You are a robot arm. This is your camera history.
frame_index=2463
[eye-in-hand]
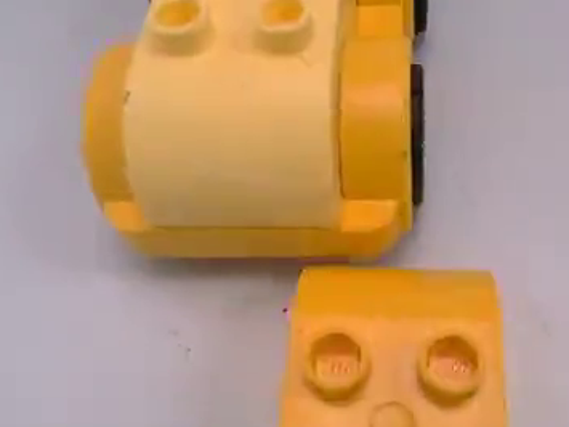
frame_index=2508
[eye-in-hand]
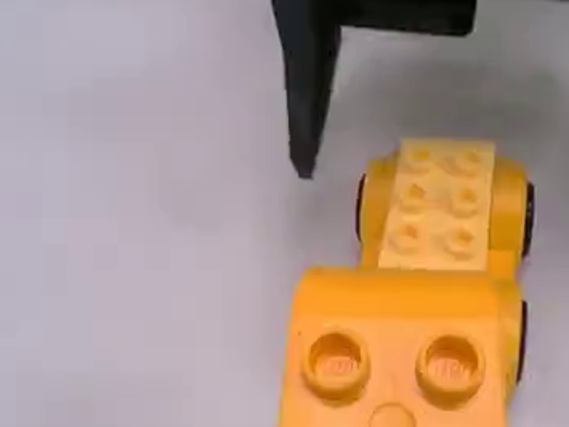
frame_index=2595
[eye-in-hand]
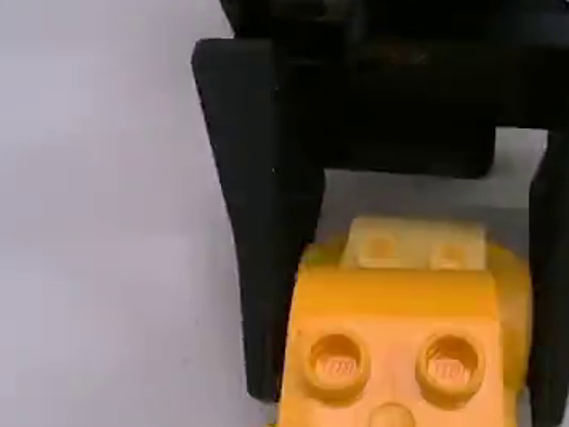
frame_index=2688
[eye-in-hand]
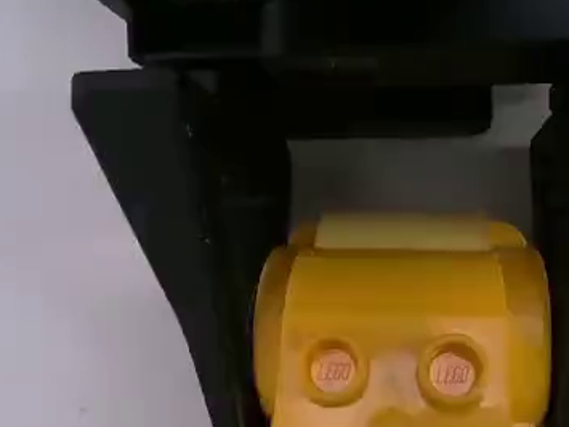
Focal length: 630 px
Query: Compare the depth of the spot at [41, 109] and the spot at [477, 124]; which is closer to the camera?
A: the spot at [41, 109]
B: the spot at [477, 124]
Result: B: the spot at [477, 124]
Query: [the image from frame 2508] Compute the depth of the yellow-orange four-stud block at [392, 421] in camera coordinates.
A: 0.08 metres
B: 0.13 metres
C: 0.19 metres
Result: A: 0.08 metres
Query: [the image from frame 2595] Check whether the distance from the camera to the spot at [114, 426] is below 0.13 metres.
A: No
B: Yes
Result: A: No
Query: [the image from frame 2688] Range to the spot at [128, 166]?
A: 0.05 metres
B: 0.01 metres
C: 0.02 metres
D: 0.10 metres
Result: D: 0.10 metres
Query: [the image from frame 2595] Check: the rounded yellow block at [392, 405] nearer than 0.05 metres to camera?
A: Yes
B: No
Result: B: No
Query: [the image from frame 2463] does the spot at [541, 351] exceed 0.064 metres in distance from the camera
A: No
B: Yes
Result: B: Yes
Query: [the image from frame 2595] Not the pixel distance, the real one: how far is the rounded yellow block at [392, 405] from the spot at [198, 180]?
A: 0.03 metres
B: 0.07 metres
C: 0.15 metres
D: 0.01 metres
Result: C: 0.15 metres
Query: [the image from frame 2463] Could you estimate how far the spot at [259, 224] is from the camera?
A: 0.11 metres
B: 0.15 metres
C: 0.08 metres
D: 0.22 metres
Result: A: 0.11 metres
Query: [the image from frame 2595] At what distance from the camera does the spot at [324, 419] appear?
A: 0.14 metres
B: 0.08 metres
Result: B: 0.08 metres
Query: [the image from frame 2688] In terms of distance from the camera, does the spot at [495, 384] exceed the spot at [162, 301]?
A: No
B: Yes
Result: A: No
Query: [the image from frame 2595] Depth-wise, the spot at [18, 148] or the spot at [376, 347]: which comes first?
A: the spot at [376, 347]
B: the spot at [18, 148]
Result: A: the spot at [376, 347]
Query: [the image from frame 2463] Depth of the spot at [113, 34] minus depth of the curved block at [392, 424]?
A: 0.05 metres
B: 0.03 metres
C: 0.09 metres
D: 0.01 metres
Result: C: 0.09 metres
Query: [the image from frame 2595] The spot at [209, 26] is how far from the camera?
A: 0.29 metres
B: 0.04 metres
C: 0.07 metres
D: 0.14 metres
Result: A: 0.29 metres
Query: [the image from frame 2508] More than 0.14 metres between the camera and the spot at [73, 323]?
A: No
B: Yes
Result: B: Yes
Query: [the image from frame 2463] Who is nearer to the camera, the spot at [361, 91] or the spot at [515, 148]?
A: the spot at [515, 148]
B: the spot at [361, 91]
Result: B: the spot at [361, 91]
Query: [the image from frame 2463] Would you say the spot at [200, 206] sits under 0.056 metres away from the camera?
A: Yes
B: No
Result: B: No
